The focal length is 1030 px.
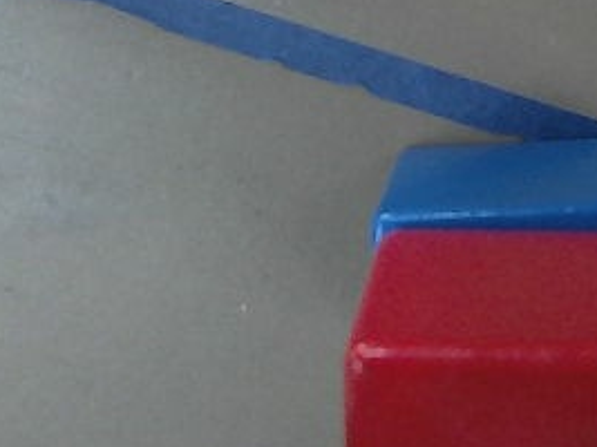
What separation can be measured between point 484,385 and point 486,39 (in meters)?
0.100

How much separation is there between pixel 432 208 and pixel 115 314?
0.317ft

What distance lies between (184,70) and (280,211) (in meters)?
0.037

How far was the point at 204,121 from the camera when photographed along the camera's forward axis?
22.9cm

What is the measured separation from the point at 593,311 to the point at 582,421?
1.6cm

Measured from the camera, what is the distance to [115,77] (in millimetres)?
230

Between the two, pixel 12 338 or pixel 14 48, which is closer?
pixel 14 48

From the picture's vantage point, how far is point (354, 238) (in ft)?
0.758

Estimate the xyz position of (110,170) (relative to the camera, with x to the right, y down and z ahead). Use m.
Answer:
(-0.041, -0.012, 0.236)

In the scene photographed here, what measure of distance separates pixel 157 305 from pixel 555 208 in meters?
0.106

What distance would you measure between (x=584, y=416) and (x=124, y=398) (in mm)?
143

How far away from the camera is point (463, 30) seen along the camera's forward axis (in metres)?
0.213

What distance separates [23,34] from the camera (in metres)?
0.231

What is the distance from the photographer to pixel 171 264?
0.241 meters

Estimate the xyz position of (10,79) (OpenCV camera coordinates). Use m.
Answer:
(-0.062, -0.032, 0.234)

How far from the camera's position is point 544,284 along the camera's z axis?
0.494 feet

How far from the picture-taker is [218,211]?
9.25 inches

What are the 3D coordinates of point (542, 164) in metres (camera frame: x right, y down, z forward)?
(0.047, -0.011, 0.196)

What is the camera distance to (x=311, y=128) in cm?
22.5
